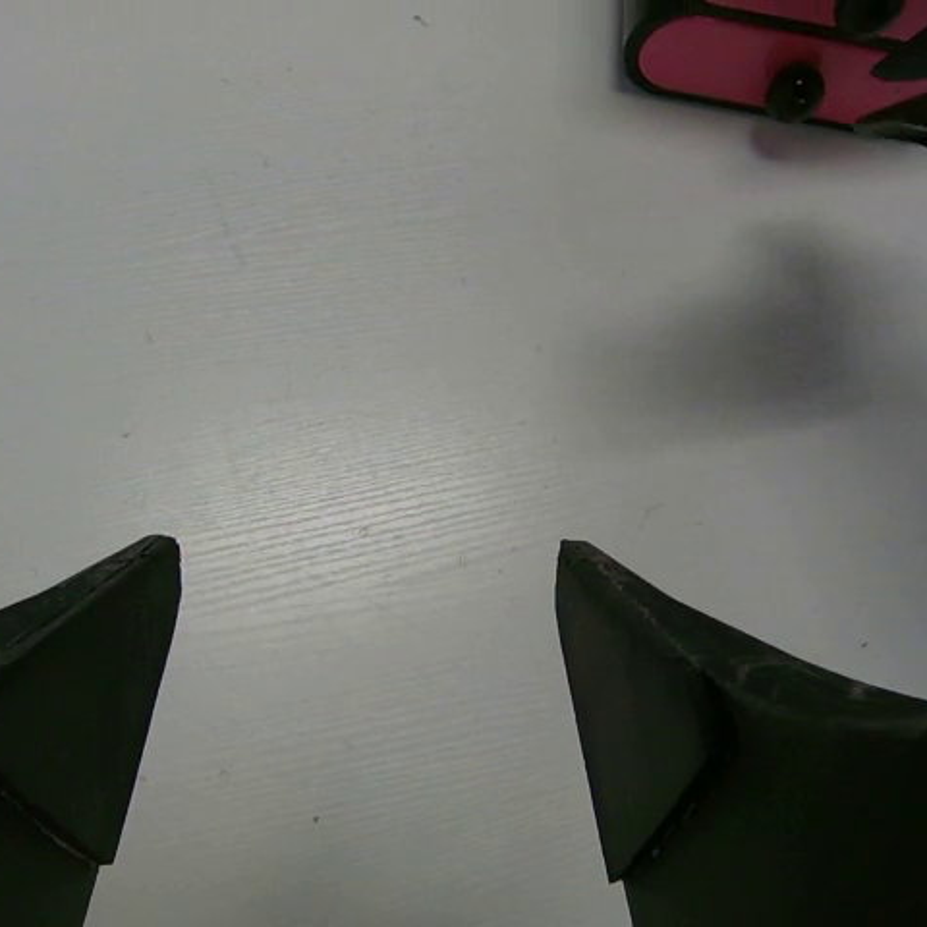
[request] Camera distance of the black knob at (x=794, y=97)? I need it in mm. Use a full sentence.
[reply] The range from the camera to the black knob at (x=794, y=97) is 419 millimetres.
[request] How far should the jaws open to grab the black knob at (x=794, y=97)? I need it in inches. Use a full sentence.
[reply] The black knob at (x=794, y=97) measures 1.1 inches across.
